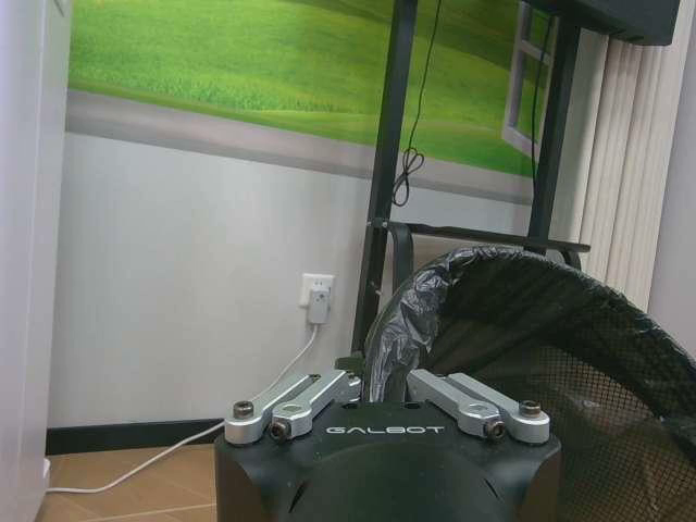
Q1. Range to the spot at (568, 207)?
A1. Somewhere near 124.7 cm.

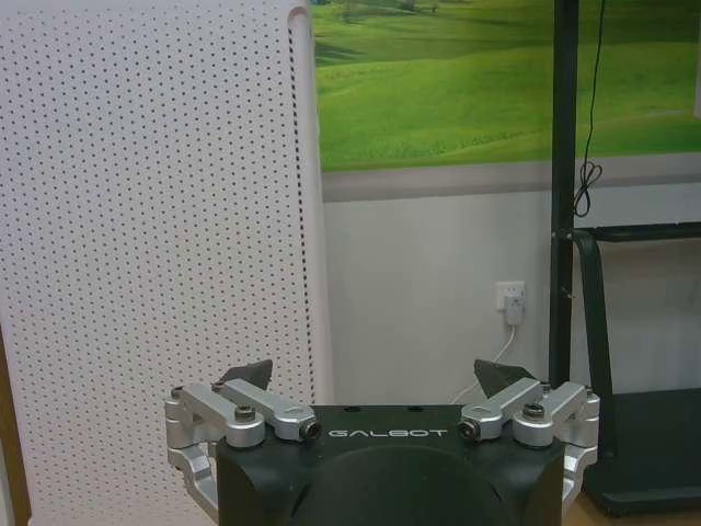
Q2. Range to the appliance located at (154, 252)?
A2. Somewhere near 70.8 cm.

